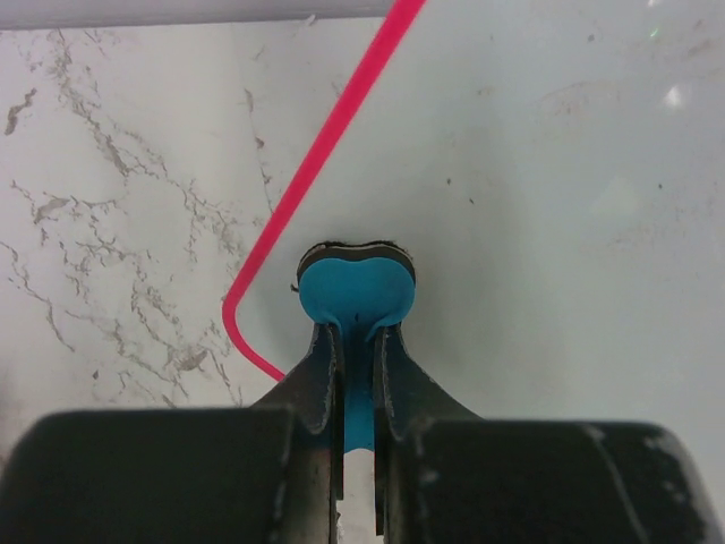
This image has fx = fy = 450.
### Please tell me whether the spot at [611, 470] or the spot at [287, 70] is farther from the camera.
the spot at [287, 70]

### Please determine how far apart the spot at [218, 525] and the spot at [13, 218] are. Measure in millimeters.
roughly 267 mm

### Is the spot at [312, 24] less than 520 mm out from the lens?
yes

